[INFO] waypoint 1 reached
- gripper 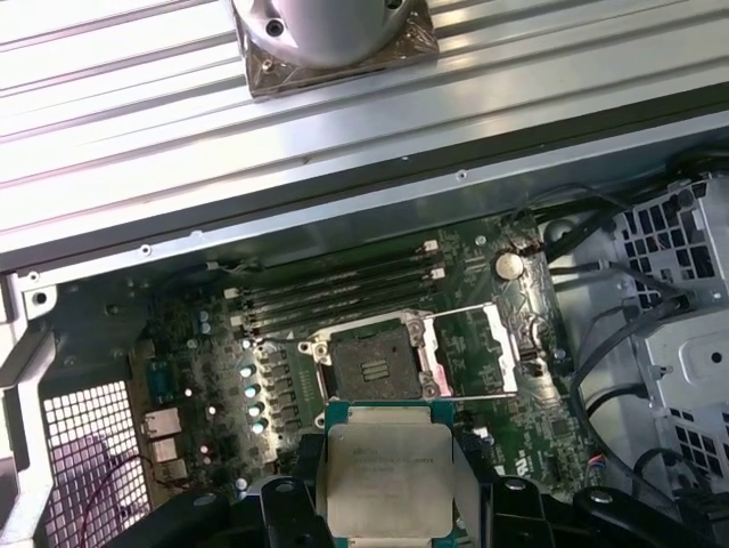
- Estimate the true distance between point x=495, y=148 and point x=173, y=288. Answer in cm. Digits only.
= 23.8
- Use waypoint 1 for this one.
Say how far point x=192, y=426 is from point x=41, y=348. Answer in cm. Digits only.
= 14.7
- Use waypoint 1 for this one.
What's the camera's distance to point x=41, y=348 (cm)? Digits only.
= 20.6
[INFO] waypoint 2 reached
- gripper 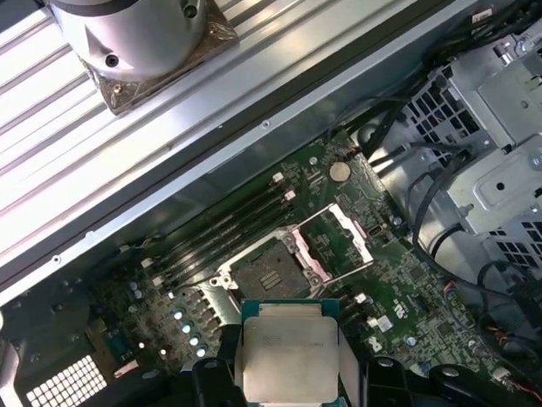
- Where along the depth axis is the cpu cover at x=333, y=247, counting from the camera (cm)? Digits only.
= 33.2
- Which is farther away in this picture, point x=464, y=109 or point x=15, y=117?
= point x=15, y=117
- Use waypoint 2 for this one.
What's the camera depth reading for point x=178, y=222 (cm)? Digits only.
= 33.1
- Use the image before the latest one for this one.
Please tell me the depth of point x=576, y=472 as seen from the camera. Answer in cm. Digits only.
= 32.4
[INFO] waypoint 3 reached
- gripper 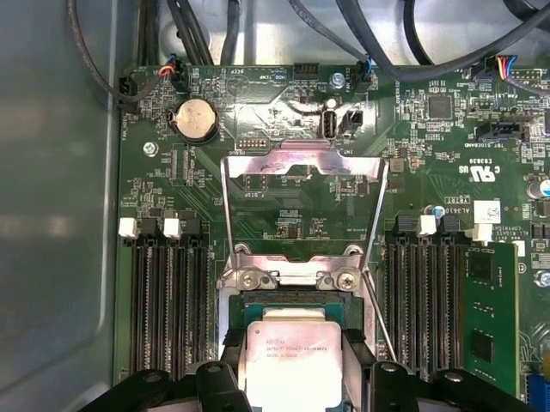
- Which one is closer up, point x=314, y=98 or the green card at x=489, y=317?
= green card at x=489, y=317
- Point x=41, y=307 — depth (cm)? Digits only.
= 12.1
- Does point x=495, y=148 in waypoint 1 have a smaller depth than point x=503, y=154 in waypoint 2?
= Yes
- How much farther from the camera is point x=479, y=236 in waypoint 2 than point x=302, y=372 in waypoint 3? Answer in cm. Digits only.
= 19.4
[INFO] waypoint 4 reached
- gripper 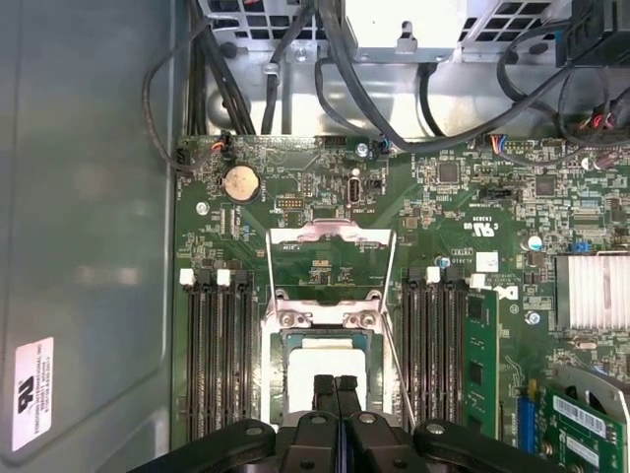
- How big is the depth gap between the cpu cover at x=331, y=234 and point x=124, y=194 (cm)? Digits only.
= 5.0
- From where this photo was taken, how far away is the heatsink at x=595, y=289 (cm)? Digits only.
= 21.7
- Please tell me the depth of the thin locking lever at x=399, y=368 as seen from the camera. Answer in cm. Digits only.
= 22.3
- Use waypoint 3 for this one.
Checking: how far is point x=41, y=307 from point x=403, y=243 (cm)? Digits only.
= 15.3
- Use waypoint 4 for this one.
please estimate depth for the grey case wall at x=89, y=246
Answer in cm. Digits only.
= 14.8
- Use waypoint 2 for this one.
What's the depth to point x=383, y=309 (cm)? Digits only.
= 32.6
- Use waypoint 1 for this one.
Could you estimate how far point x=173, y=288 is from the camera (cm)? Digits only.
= 32.0
